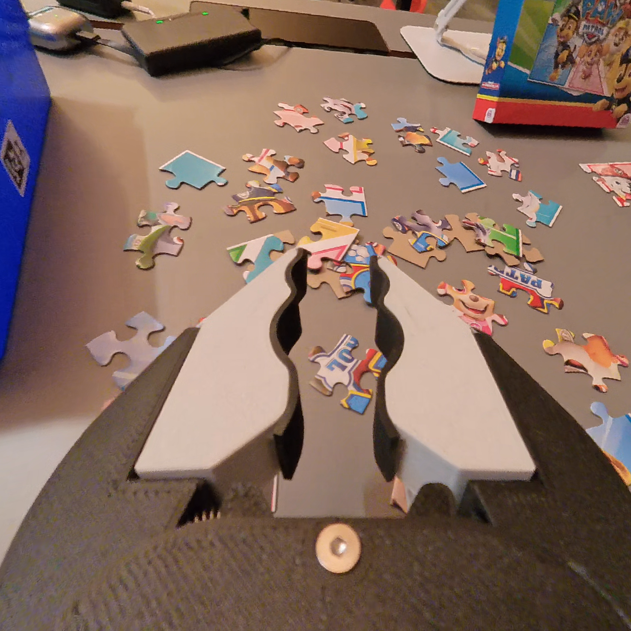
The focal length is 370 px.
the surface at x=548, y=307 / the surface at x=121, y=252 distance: 12 in.
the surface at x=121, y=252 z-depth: 10 in.
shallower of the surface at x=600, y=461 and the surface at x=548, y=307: The surface at x=600, y=461.
